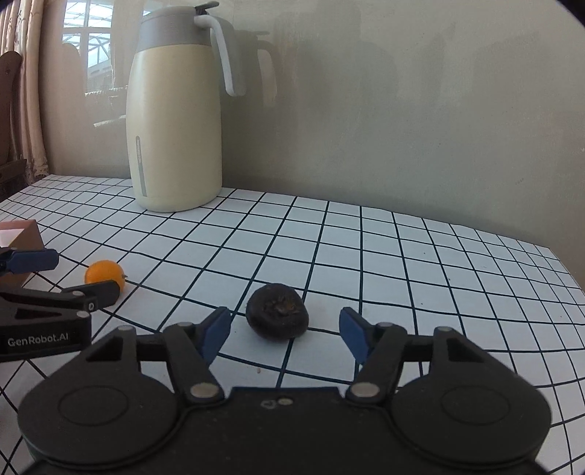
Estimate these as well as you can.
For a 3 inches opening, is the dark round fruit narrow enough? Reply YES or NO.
YES
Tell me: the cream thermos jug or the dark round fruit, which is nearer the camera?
dark round fruit
